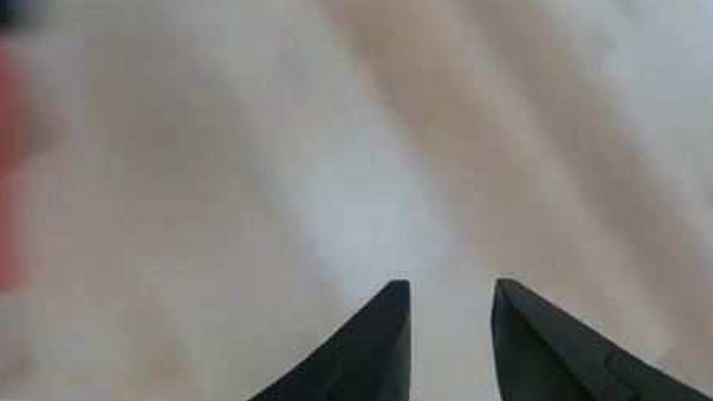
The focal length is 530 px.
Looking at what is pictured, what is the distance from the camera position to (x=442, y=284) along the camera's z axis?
0.524ft

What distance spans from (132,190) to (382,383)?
0.113m

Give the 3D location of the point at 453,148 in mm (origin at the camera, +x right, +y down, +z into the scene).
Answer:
(33, -17, 175)

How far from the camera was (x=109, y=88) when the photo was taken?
160 millimetres

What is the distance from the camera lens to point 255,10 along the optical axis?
6.95 inches

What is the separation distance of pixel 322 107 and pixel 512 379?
0.359 ft

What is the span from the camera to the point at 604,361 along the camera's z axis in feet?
0.219

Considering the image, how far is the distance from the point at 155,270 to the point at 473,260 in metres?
0.093

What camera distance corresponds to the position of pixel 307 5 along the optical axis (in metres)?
0.181

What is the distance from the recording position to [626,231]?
0.177 m

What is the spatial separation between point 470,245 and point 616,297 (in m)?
0.054

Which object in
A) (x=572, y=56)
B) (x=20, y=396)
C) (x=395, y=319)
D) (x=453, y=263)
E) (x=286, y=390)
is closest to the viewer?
(x=286, y=390)

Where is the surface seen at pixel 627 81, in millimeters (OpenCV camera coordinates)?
(106, -46, 197)

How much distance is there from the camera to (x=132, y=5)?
0.169 m

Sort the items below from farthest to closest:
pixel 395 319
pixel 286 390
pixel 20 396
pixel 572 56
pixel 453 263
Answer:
pixel 572 56 > pixel 453 263 > pixel 20 396 > pixel 395 319 > pixel 286 390

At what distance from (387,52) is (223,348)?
108 mm

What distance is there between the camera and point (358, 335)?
0.077 m

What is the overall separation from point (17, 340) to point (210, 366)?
4.7 centimetres

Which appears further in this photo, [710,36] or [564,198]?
[710,36]

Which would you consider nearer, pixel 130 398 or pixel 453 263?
pixel 130 398

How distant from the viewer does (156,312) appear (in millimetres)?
144

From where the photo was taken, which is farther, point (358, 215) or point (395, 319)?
point (358, 215)

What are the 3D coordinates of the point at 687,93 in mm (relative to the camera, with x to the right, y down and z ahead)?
(134, -43, 201)
